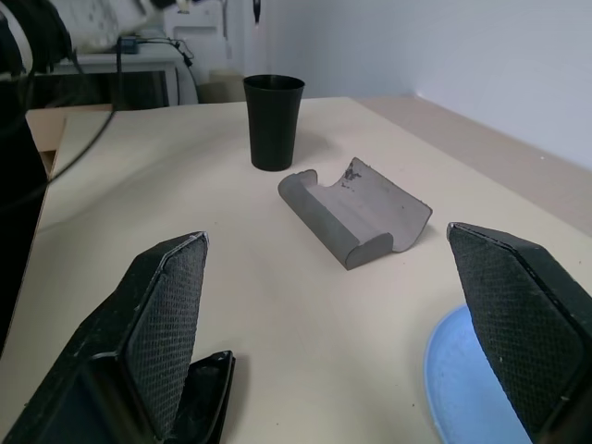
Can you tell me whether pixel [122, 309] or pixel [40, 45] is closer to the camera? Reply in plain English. Pixel [122, 309] is the nearer one.
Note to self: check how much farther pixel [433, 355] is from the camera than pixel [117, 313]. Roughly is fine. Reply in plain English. Depth difference is 195 mm.
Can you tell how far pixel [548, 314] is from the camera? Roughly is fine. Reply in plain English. That's 63 mm.
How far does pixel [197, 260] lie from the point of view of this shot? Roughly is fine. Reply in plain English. 91 mm or so.
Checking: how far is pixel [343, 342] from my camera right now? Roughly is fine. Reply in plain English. That's 282 mm.
